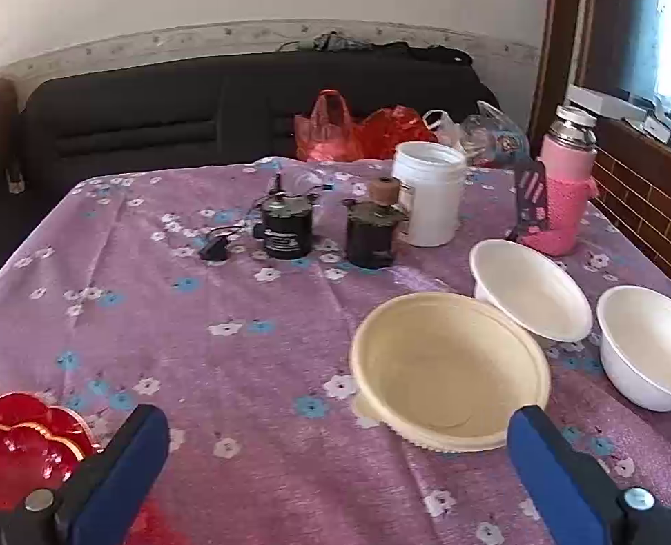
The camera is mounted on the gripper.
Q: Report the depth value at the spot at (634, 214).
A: It's about 40 in away.
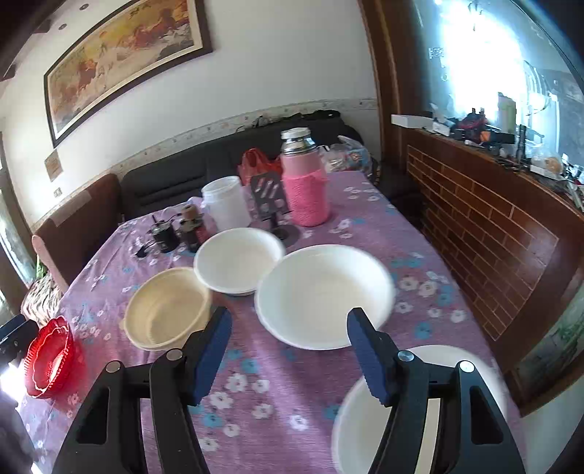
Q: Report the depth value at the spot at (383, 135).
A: It's about 52 in away.
